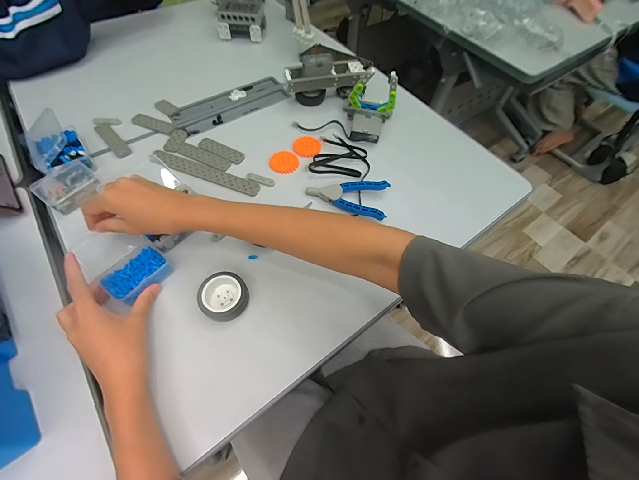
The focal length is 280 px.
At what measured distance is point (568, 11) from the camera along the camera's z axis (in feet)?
2.791

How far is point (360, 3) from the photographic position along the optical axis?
3.317ft

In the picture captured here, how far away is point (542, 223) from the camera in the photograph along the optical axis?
1182 mm

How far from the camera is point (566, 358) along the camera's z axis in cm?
18.9

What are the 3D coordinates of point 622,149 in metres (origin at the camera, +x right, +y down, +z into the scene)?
(1.366, -0.410, 1.285)

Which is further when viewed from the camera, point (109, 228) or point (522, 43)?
point (522, 43)

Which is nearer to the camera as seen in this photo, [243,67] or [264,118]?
[264,118]

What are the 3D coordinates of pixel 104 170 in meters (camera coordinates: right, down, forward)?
(-0.351, -0.113, 0.465)

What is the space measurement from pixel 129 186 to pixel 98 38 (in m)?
0.615

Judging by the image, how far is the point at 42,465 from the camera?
584 mm

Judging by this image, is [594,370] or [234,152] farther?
[234,152]

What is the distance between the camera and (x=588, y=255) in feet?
3.727

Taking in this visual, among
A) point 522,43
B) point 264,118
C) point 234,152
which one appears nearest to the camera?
point 234,152

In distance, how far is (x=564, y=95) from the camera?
127.1 centimetres

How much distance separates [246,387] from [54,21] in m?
0.775

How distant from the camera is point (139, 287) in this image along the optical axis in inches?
14.18

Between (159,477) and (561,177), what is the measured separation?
5.697 feet

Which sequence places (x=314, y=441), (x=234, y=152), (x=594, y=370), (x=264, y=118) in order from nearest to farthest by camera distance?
(x=594, y=370) → (x=314, y=441) → (x=234, y=152) → (x=264, y=118)

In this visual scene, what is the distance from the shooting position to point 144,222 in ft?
1.071

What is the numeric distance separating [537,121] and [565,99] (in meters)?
0.123

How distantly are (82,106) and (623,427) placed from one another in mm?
885

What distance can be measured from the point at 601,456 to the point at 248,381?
0.301 metres

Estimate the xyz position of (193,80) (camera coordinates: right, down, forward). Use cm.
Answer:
(-30.9, -39.1, 69.9)
